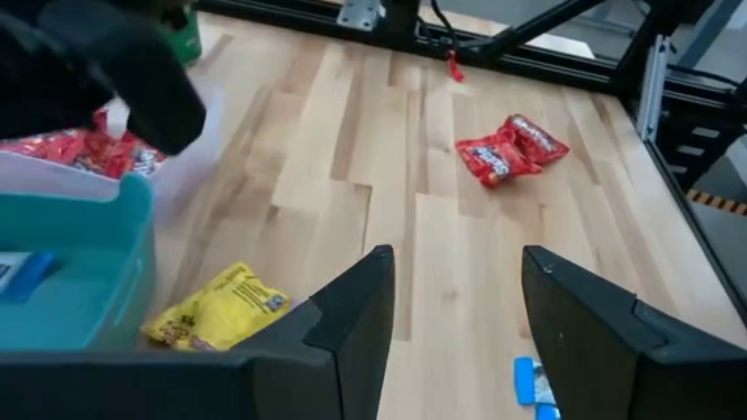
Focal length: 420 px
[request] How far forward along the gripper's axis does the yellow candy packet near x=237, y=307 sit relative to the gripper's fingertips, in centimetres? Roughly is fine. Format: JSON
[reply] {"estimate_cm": 14}
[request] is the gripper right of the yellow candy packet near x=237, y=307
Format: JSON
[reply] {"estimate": true}
